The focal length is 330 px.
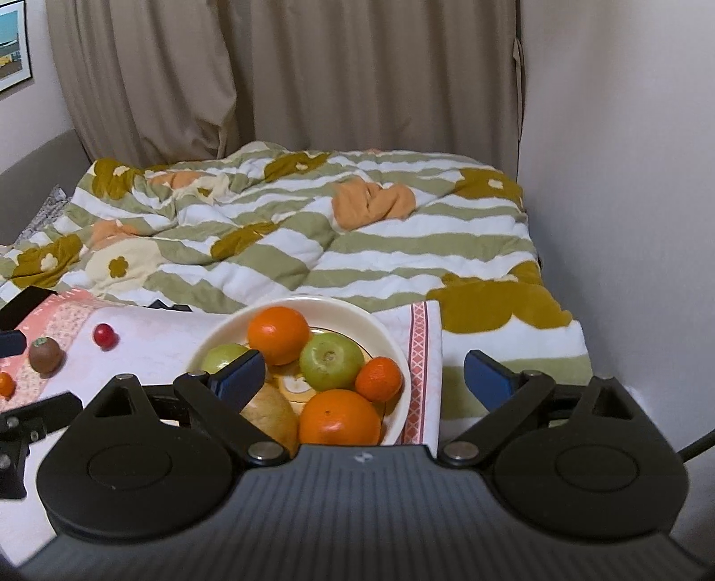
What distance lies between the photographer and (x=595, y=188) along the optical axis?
614 millimetres

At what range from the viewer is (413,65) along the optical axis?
3.507ft

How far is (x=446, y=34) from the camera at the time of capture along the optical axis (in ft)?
3.190

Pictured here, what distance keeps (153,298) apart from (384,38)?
1.137 m

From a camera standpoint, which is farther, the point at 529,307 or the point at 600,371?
the point at 600,371

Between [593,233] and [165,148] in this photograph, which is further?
[165,148]

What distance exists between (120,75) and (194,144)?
1.851 feet

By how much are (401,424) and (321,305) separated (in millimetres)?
143

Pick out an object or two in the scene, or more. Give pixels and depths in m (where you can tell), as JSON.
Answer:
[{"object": "striped flowered blanket", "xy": [313, 242], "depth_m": 0.746}, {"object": "cream plate", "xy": [374, 334], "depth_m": 0.291}, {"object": "brownish apple", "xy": [271, 416], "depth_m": 0.198}, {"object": "red cherry-sized fruit", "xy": [105, 335], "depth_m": 0.316}, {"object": "tiny orange fruit", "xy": [6, 385]}, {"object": "kiwi", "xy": [45, 355]}]

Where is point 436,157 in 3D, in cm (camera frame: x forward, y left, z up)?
(112.3, -26.7, 41.8)

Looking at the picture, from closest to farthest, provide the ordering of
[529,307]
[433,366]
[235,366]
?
[235,366], [433,366], [529,307]

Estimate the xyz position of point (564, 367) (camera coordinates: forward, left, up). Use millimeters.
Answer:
(371, -268, -122)

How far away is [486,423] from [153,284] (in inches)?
32.45

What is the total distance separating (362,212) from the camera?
2.701 feet

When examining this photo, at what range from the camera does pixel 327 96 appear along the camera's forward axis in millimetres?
1204

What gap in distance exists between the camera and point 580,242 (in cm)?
71.0

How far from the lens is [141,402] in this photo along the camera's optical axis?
0.214 feet

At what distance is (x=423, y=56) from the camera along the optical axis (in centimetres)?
103.9
